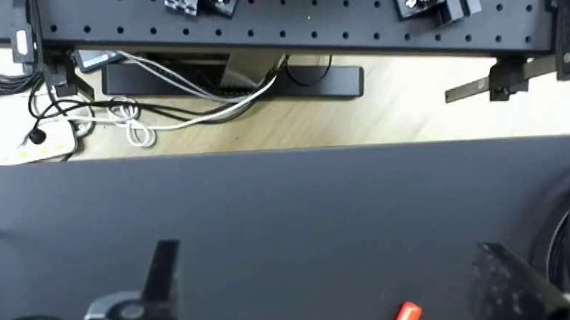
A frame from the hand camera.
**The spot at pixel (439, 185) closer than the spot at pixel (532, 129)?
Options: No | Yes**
Yes

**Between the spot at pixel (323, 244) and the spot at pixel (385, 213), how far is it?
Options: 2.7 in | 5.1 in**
2.7 in

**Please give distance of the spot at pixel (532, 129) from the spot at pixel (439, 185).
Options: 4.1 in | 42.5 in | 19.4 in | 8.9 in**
42.5 in

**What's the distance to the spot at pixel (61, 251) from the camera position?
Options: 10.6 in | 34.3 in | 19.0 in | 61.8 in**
19.0 in

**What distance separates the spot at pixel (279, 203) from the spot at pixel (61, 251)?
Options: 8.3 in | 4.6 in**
8.3 in

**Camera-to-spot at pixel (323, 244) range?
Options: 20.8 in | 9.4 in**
20.8 in

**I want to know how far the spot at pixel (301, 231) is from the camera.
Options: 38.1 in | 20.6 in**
20.6 in

